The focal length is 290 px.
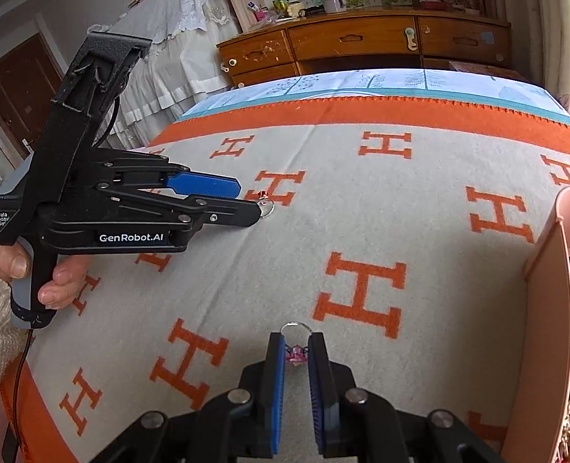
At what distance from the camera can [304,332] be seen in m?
0.137

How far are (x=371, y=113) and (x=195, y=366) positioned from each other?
286 mm

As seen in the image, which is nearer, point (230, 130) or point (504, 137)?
point (504, 137)

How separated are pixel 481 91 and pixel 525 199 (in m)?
0.228

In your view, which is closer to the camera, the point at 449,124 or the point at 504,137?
the point at 504,137

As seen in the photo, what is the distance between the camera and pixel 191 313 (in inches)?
6.62

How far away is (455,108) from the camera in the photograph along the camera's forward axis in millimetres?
251

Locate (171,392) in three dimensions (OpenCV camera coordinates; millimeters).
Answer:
(-67, 90, 134)

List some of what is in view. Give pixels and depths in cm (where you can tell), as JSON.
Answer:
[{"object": "pink stone", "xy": [295, 354], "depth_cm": 12.4}, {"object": "pink open box", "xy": [546, 300]}]

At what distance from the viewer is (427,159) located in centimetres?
20.2

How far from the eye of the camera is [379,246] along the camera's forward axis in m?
0.160

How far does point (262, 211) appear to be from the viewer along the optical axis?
0.675ft

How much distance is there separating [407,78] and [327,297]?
1.199ft

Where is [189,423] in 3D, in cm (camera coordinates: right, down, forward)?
(-2.9, 5.6, 6.6)

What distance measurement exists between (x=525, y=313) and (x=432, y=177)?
118mm

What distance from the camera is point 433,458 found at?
0.047 metres

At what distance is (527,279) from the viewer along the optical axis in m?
0.111
